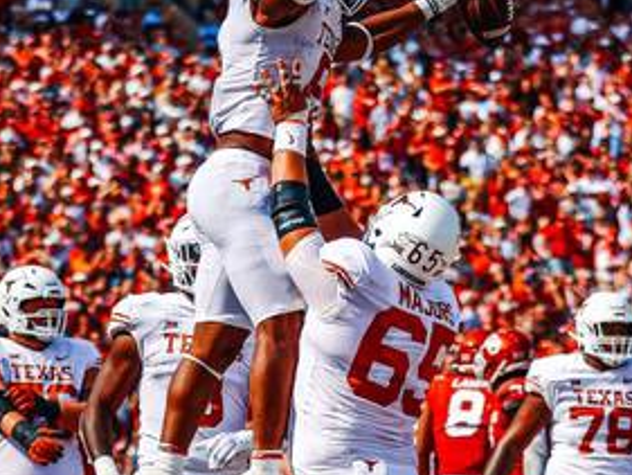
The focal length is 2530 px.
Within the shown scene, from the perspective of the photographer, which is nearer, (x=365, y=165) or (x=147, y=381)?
(x=147, y=381)

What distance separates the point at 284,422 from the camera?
872 centimetres

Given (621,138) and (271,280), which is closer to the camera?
(271,280)

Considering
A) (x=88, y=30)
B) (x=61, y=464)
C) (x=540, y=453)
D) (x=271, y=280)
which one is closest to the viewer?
(x=271, y=280)

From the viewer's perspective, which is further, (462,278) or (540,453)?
(462,278)

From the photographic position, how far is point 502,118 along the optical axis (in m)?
30.3

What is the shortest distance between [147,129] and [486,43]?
1883cm

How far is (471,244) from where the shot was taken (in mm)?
27105

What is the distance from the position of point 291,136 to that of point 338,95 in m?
20.9

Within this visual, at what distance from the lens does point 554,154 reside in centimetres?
2944

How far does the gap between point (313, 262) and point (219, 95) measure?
4.03 feet

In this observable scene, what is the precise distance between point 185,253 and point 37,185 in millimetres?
16662

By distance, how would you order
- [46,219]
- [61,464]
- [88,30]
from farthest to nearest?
1. [88,30]
2. [46,219]
3. [61,464]

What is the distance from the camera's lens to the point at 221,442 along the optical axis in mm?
9597

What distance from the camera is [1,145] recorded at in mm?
27413

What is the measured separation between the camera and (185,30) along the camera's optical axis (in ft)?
109

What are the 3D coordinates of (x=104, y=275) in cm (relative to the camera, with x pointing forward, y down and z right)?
(2487, 38, -207)

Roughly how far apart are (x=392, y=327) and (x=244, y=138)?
1.23 metres

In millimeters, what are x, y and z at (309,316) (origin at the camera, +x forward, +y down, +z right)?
(8298, 258, -22)

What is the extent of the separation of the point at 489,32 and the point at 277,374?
1.65 metres

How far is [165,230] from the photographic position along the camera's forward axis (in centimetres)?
2629

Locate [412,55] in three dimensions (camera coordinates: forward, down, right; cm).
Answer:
(3190, -229, 122)

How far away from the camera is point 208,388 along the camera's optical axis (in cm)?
905
